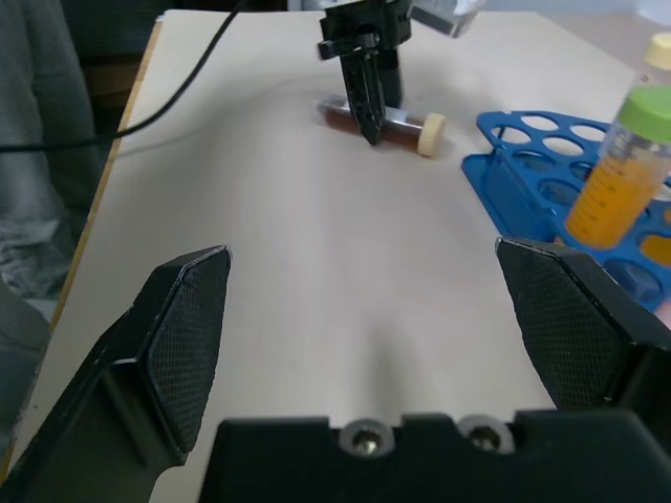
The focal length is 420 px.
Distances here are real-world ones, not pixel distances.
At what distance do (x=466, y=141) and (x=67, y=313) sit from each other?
0.31 m

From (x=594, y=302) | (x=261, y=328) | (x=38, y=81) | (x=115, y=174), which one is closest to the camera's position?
(x=594, y=302)

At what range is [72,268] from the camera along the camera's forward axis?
229 millimetres

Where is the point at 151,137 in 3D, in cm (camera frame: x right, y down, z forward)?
(-13.9, -8.8, 31.9)

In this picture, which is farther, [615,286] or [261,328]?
[261,328]

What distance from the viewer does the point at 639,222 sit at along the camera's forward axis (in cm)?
22.4

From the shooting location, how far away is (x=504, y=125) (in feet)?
0.93

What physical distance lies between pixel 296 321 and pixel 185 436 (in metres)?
0.14

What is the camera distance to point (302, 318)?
0.21m

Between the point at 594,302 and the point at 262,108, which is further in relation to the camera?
the point at 262,108

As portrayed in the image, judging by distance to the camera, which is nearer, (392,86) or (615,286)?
(615,286)

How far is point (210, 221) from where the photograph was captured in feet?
0.84

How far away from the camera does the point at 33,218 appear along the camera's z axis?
25.93 inches

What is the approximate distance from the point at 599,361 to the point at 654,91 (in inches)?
6.33

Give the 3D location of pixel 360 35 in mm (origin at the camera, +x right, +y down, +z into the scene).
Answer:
(21, -151, 287)

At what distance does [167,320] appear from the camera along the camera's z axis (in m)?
0.07

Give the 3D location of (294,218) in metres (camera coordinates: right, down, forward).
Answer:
(-0.023, -0.021, 0.264)

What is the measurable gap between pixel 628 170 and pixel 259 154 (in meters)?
0.23

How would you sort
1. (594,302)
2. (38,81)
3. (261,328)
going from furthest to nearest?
1. (38,81)
2. (261,328)
3. (594,302)

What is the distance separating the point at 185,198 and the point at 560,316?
24.3 cm

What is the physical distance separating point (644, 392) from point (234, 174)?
0.27 metres

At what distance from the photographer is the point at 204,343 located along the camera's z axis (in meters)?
0.08

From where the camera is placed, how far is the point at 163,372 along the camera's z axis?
6.5cm
